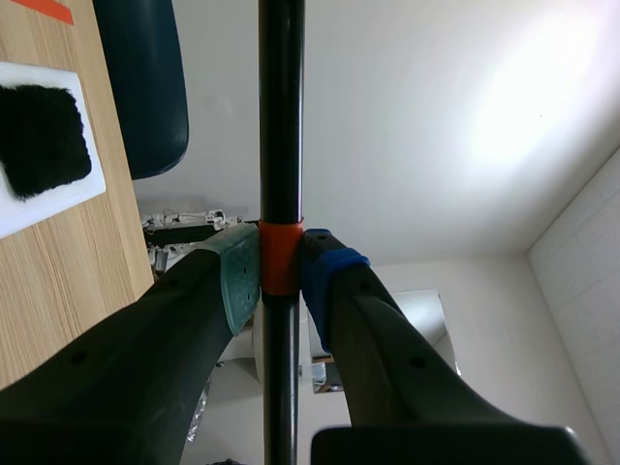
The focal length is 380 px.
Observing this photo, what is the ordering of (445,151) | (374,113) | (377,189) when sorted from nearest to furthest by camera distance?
(374,113) < (445,151) < (377,189)

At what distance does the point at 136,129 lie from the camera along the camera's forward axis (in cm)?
61.4

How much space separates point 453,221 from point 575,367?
3.787ft

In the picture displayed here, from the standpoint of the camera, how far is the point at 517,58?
4.624ft

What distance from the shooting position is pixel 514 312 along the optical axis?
2504mm

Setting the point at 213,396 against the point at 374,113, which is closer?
the point at 374,113

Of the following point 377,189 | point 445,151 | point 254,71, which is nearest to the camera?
point 254,71

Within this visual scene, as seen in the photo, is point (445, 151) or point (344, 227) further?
point (344, 227)

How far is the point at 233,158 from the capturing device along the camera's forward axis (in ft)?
5.739

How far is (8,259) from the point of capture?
1.115 feet

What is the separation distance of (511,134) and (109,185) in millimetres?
1727

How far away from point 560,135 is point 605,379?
136.6 cm

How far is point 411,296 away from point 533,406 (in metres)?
0.954

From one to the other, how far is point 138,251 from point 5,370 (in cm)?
28.7

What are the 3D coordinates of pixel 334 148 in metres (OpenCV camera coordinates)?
(0.085, -0.375, 1.741)

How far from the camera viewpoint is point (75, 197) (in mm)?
309

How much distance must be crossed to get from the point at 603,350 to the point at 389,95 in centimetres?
181.6

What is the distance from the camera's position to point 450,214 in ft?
7.338

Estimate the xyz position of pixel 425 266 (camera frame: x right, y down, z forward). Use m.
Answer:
(0.783, 0.261, 2.712)

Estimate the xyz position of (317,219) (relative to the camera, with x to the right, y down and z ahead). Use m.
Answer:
(0.006, -0.064, 2.199)

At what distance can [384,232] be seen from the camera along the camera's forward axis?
92.59 inches

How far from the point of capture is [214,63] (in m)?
1.356

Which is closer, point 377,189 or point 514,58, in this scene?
point 514,58
